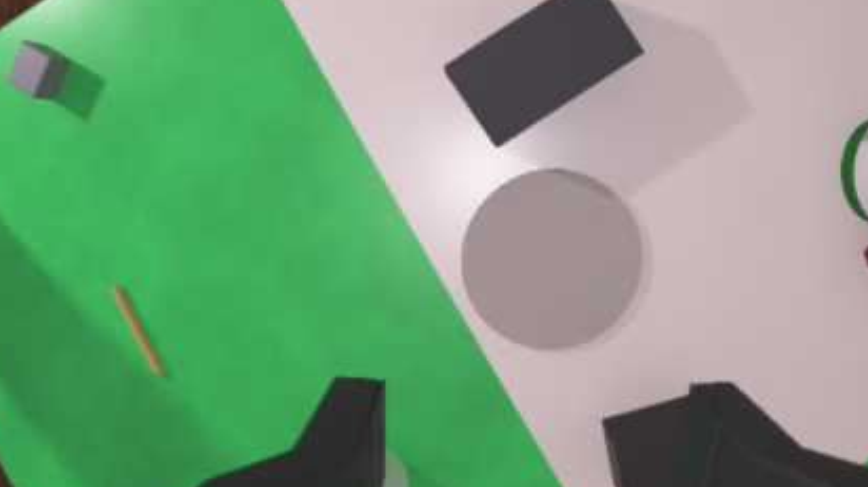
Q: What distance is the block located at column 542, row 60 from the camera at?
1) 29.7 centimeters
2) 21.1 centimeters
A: 1)
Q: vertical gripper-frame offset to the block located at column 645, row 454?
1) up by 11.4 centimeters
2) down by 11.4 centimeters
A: 2)
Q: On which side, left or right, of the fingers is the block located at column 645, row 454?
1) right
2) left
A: 1)
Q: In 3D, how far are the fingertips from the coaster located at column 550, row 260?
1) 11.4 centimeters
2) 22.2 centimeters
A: 2)
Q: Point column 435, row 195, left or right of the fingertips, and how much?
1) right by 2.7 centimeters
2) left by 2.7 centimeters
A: 2)
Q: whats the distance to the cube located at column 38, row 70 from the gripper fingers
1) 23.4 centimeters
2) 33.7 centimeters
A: 2)
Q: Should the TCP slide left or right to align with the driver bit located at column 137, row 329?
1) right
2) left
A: 2)
